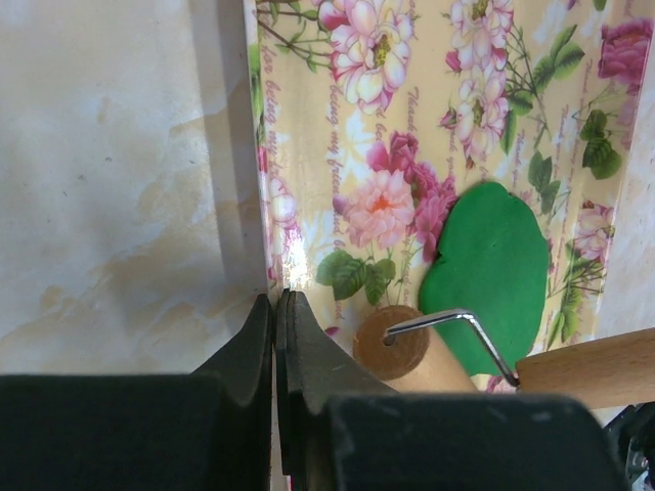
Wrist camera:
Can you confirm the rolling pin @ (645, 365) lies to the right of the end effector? yes
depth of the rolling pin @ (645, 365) 14.5 centimetres
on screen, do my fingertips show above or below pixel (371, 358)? above
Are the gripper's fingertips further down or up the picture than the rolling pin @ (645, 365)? up
